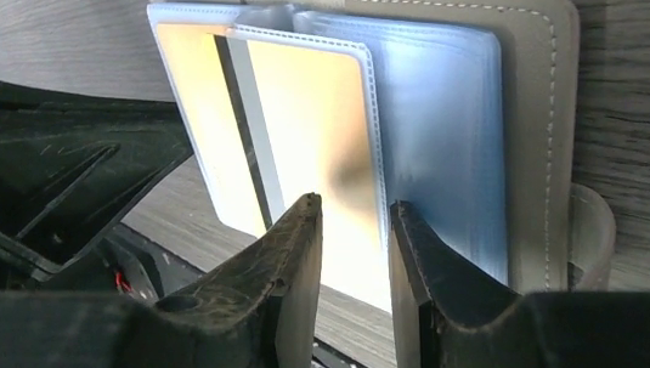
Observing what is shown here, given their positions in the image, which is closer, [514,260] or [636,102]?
[636,102]

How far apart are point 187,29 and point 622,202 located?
5.24 inches

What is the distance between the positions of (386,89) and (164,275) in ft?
1.087

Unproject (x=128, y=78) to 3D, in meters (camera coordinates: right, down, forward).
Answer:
(-0.101, -0.055, 0.277)

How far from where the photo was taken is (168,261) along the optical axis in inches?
15.24

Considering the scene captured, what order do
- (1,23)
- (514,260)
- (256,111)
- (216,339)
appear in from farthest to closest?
1. (1,23)
2. (256,111)
3. (514,260)
4. (216,339)

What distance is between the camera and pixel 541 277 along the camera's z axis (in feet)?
0.400

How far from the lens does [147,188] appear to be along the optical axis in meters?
0.222

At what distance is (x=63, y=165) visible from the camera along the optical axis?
8.16 inches

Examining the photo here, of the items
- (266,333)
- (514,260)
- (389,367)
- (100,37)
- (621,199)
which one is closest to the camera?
(266,333)

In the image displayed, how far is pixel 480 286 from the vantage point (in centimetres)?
8.4

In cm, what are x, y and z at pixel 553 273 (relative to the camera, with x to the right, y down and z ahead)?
(5.3, 2.1, 11.9)

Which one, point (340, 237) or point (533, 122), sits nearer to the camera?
point (533, 122)

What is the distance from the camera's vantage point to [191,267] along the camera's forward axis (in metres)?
0.357

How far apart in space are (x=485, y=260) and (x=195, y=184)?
0.186 m

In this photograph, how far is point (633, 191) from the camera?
0.101 meters

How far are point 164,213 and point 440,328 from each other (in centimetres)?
30.2

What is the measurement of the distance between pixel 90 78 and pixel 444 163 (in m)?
0.270

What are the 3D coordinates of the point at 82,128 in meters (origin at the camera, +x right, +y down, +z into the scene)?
(-0.089, -0.021, 0.199)

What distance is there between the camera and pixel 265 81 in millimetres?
152

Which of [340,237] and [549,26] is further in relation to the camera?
[340,237]

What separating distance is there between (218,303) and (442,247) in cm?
4.7

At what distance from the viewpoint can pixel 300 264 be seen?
106mm
